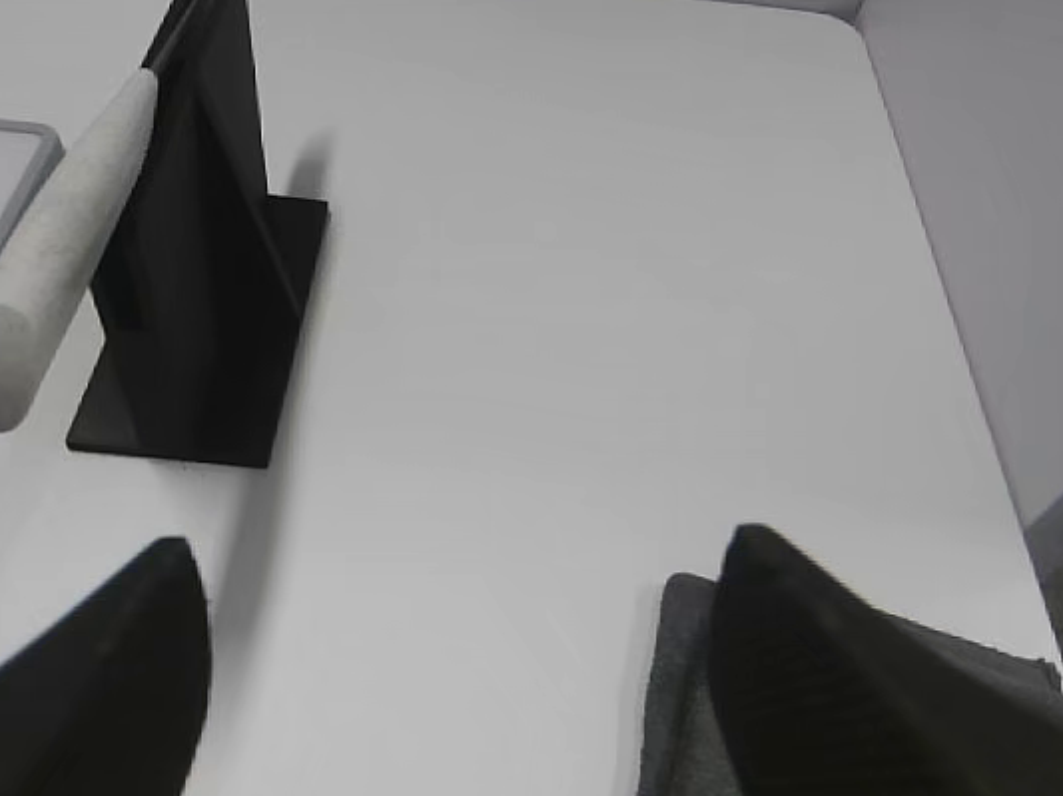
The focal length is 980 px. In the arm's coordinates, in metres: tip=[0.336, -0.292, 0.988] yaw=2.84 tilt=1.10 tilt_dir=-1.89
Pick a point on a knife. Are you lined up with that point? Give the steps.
Knife: pixel (48, 248)
Going straight down, the gripper lands: below the image
Gap right in the image ≈ -0.100 m
Gap up in the image ≈ 0.133 m
Image right, in the arm's axes = (cos(yaw), sin(yaw)) = (cos(2.84), sin(2.84)) = (-0.955, 0.297)
Image up, in the arm's axes = (-sin(yaw), cos(yaw)) = (-0.297, -0.955)
Move = gap right × image right + gap up × image up = -0.100 × (-0.955, 0.297) + 0.133 × (-0.297, -0.955) = (0.056, -0.157) m
New position = tip + move = (0.336, -0.292) + (0.056, -0.157) = (0.392, -0.449) m
Length of the move = √(0.056² + (-0.157)²) = 0.167 m
Lined up (within 0.02 m)? 0.167 ≥ 0.02, so no
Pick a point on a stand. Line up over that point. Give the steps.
Stand: pixel (204, 268)
Going straight down, the gripper lands: below the image
Gap right in the image ≈ -0.089 m
Gap up in the image ≈ 0.222 m
Image right, in the arm's axes = (cos(yaw), sin(yaw)) = (cos(2.84), sin(2.84)) = (-0.955, 0.297)
Image up, in the arm's axes = (-sin(yaw), cos(yaw)) = (-0.297, -0.955)
Move = gap right × image right + gap up × image up = -0.089 × (-0.955, 0.297) + 0.222 × (-0.297, -0.955) = (0.019, -0.238) m
New position = tip + move = (0.336, -0.292) + (0.019, -0.238) = (0.355, -0.530) m
Length of the move = √(0.019² + (-0.238)²) = 0.239 m
Lined up before the move (within 0.02 m)? 0.239 ≥ 0.02, so no
